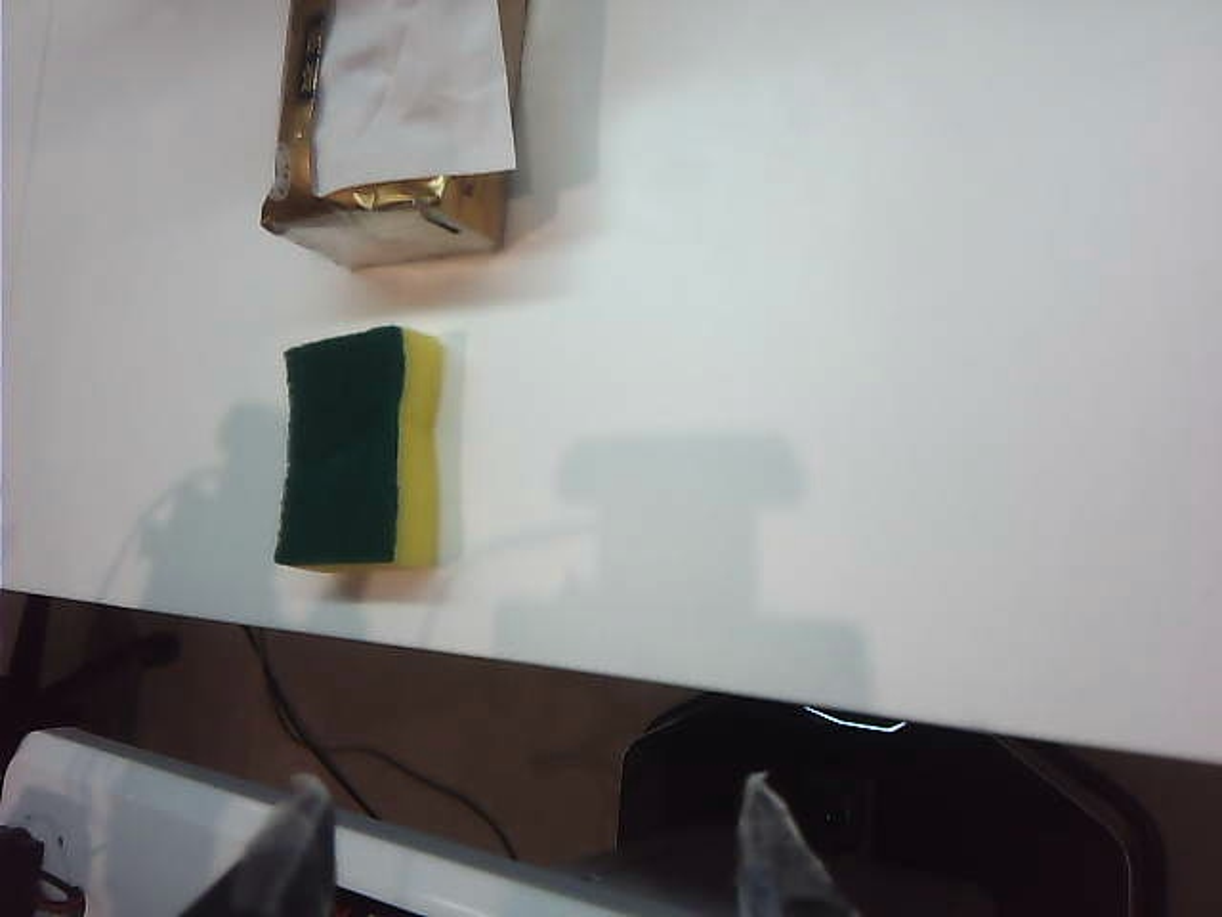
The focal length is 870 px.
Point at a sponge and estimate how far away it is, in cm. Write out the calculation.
Location: (363, 451)
Edges: (357, 566), (365, 331)
Size in the image = sqrt((365 - 357)^2 + (566 - 331)^2) = 235 px
Physical size: about 10.1 cm
Distance from the camera = focal length * physical size / size in the image = 870 * 10.1 / 235 = 37.4 cm
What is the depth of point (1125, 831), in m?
0.81
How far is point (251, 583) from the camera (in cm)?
44.4
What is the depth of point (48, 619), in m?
2.12
